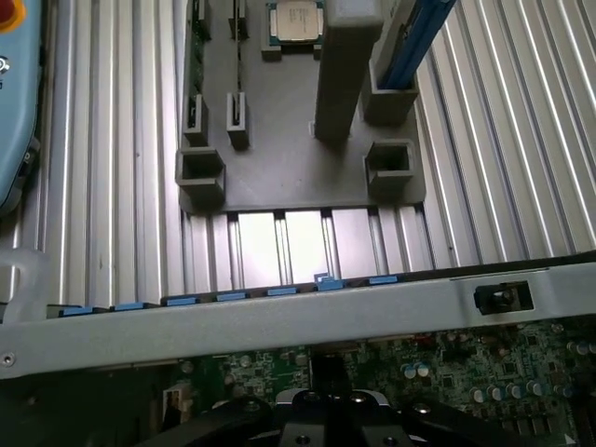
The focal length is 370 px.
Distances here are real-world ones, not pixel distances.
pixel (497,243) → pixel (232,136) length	24 centimetres.
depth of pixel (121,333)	12 centimetres.
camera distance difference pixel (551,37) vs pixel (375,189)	6 centimetres.
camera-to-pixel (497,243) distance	31 centimetres.
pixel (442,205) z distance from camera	31 centimetres.
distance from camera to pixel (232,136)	30 centimetres.
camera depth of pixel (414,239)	31 centimetres.
